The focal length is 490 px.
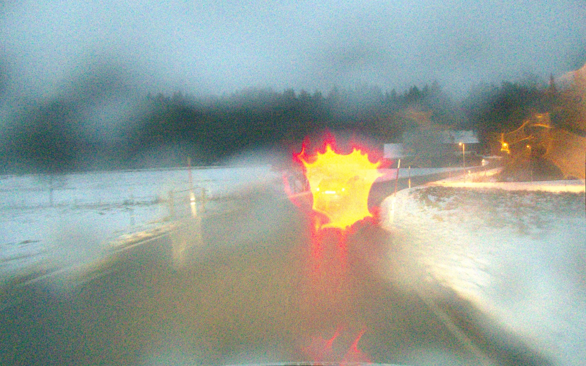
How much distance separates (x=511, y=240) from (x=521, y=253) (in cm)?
144

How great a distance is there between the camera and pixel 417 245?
12.0 metres

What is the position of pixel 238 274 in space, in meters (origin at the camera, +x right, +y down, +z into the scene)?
(-0.97, 1.48, 8.12)

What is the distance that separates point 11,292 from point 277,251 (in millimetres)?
5297

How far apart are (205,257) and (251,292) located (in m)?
3.17

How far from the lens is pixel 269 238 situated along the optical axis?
12925mm

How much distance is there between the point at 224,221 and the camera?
1710 centimetres

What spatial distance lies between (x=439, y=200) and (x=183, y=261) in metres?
22.1

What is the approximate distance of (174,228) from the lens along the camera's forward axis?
49.3 feet

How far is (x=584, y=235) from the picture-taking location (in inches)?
449

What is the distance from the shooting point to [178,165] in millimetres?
18654

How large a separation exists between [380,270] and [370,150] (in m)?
9.64

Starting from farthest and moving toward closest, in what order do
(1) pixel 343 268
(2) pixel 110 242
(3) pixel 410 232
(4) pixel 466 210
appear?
(4) pixel 466 210, (3) pixel 410 232, (2) pixel 110 242, (1) pixel 343 268

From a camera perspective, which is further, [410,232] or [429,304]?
[410,232]

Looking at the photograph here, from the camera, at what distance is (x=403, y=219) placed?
63.4 ft

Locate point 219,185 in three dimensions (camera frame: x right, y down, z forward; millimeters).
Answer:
(-3013, 197, 18946)

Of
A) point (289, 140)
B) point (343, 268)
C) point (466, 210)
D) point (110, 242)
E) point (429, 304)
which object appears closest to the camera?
point (429, 304)

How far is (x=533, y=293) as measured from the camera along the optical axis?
725cm

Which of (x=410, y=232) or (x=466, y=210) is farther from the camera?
(x=466, y=210)

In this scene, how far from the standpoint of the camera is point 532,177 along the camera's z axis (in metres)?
72.6

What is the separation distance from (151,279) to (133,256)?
261cm

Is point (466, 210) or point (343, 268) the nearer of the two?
point (343, 268)

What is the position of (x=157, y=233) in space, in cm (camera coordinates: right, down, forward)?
(-390, 142, 1370)
